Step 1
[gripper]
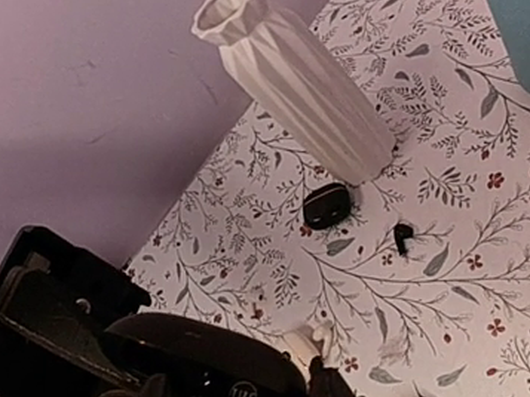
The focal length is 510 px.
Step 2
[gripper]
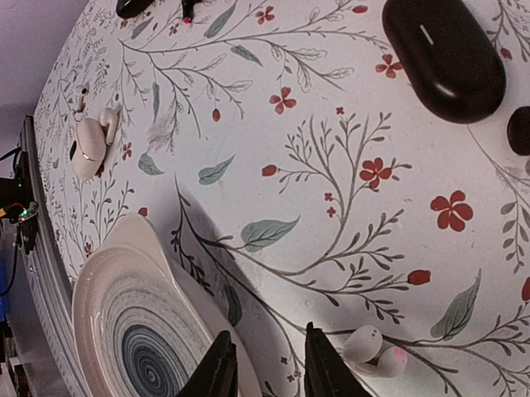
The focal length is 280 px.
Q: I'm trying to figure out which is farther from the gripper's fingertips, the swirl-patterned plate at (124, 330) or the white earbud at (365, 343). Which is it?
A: the swirl-patterned plate
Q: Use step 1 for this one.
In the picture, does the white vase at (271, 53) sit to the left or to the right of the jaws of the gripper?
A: right
